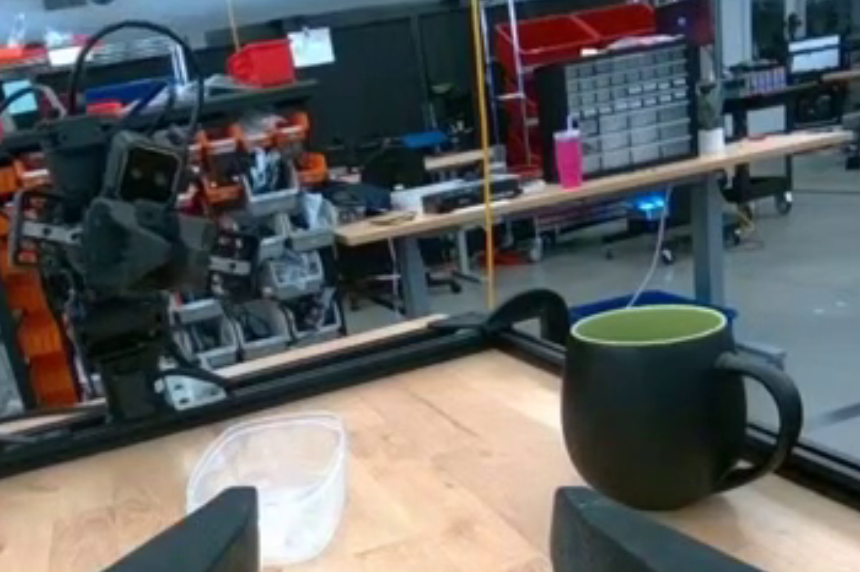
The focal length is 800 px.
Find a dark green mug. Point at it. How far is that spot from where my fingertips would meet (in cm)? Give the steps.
Where the fingertips would meet: at (403, 517), depth: about 10.9 cm
Dark green mug: at (657, 369), depth: about 42.3 cm
Ahead = object depth - fingertip depth = 42.3 - 10.9 = 31.4 cm
Right of the fingertips: about 16.6 cm
Down from the fingertips: about -2.6 cm
Distance = sqrt(ahead^2 + right^2 + down^2) = sqrt(31.4^2 + 16.6^2 + (-2.6)^2) = 35.6 cm
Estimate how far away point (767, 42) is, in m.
5.005
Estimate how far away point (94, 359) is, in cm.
72.0
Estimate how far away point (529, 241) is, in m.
4.663
